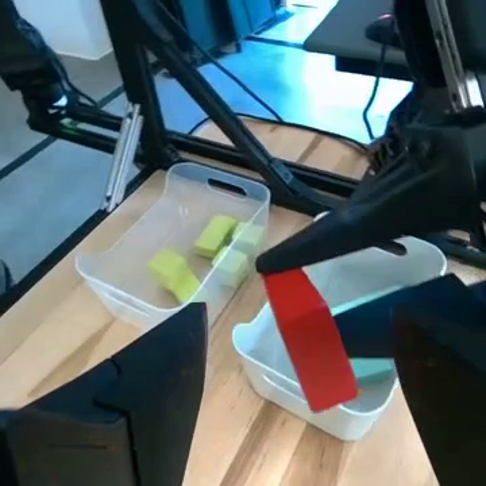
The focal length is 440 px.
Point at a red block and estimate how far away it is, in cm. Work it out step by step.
Position in the image: (300, 308)
Edges: (286, 346), (335, 327)
Span in pixels = √((335 − 286)² + (346 − 327)²) = 53 px
True span ≈ 1.4 cm
Distance from the camera = focal length × true span / span in pixels = 440 × 1.4 / 53 = 11.6 cm
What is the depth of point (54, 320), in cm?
49.3
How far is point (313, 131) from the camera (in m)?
0.722
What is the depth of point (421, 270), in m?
0.452
